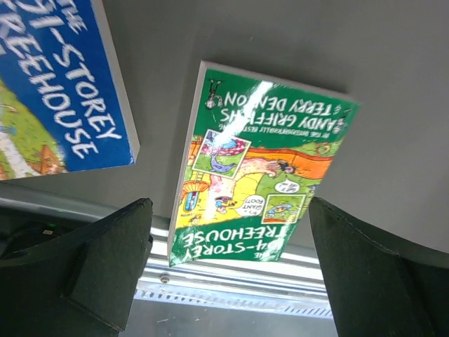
[INFO] forward distance from fingertips along the approach axis to the blue book located at [66, 119]: 7 cm
[INFO] L/R of the blue book located at [66, 119] w.r.t. gripper: Left
